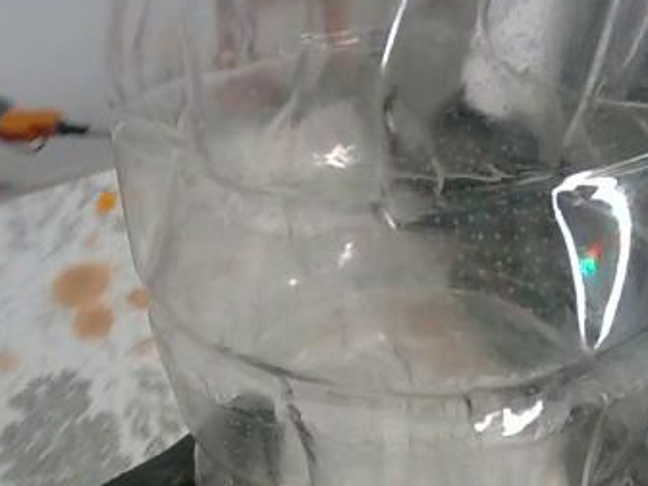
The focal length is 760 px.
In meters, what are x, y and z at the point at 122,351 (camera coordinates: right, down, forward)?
(-0.142, 0.079, 0.552)

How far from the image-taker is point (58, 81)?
2.314 ft

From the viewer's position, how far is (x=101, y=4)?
669 millimetres

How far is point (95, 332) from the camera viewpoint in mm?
570

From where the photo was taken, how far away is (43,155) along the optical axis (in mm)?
751

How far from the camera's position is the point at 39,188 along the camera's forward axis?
697 mm

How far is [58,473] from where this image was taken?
496mm

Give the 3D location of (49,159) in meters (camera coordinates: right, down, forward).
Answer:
(-0.255, -0.076, 0.755)

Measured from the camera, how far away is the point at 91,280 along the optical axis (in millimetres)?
605

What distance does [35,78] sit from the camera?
69.8 centimetres

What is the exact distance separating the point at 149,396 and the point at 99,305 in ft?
0.32
